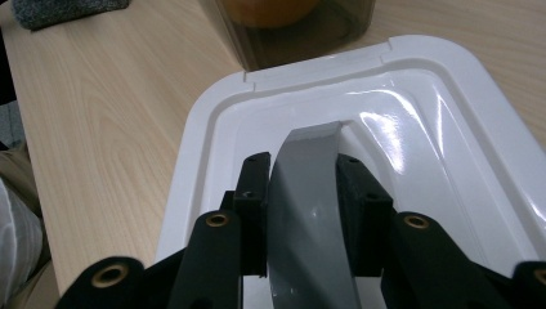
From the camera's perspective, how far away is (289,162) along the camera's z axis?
0.090 m

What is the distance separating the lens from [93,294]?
5.1 cm

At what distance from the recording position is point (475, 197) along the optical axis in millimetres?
116

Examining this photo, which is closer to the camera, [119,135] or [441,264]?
[441,264]

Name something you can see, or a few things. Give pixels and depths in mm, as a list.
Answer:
- container (290,26): 210 mm

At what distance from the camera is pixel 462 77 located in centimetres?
15.7

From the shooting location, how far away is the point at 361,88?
0.176 metres

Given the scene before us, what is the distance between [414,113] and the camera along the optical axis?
16.3 centimetres

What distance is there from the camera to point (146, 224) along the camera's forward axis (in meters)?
0.189

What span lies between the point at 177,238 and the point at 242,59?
0.164 meters

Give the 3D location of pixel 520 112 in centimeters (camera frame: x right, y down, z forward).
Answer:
(16.6, -2.8, 18.6)

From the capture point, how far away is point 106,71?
12.10 inches

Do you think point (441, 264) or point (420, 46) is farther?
point (420, 46)

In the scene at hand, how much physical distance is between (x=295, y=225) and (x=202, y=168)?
10.1 cm

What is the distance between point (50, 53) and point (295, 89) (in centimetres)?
35.4

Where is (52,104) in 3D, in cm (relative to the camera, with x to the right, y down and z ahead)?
(-23.1, -5.2, 29.0)

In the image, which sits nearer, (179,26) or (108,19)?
(179,26)

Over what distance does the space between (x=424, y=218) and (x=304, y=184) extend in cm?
3.2
